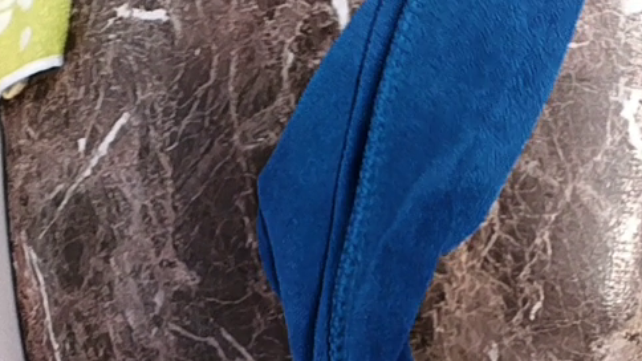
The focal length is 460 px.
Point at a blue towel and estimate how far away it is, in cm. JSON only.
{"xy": [409, 129], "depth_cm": 16.8}
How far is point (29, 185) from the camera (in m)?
0.243
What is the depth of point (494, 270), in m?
0.178
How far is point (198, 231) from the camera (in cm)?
21.1
